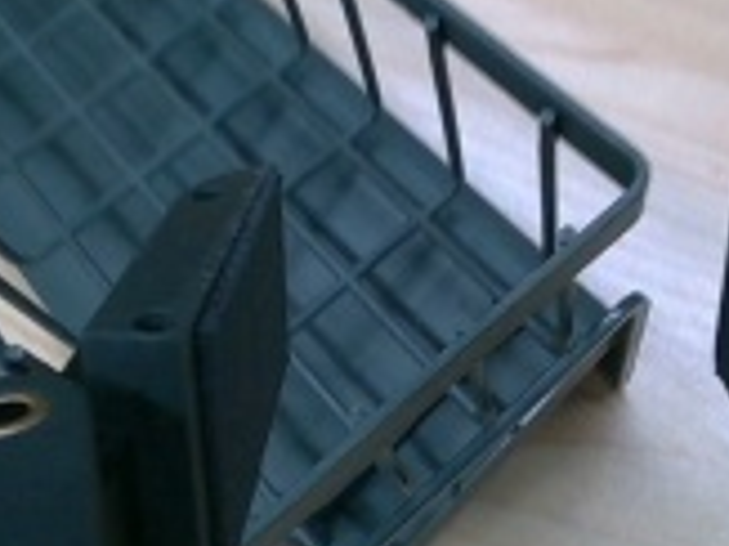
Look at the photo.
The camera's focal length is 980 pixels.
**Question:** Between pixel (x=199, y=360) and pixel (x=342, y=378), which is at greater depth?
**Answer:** Looking at pixel (x=199, y=360) and pixel (x=342, y=378), the one further back is pixel (x=342, y=378).

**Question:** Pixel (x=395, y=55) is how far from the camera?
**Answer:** The depth at pixel (x=395, y=55) is 27.7 cm.

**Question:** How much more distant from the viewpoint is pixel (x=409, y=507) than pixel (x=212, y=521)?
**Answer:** Relative to the camera, pixel (x=409, y=507) is deeper than pixel (x=212, y=521) by 11.6 cm.

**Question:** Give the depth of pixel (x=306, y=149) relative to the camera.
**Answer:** Measured from the camera, pixel (x=306, y=149) is 25.4 cm away.

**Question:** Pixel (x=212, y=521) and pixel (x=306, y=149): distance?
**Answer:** distance from pixel (x=212, y=521) to pixel (x=306, y=149) is roughly 18.1 cm

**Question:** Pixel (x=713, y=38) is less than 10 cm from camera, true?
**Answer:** no

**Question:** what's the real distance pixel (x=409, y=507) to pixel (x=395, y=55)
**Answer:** Pixel (x=395, y=55) lies at a distance from pixel (x=409, y=507) of about 13.5 cm.

